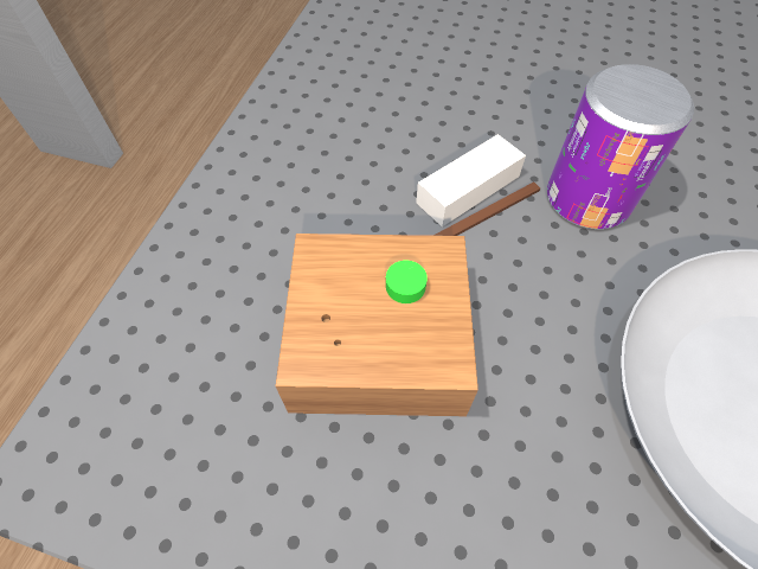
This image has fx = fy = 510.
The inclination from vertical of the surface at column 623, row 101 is 90 deg.
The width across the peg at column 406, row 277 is 27 millimetres.
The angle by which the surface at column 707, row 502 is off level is 28 deg.
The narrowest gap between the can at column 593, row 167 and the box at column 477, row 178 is 26 millimetres.
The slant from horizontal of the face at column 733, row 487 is 0 deg.
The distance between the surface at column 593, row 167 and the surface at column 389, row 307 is 190 millimetres.
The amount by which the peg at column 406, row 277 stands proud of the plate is 11 millimetres.
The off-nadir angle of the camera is 32 deg.
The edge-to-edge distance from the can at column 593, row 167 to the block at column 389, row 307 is 109 millimetres.
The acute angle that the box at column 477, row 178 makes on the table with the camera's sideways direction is 38 deg.
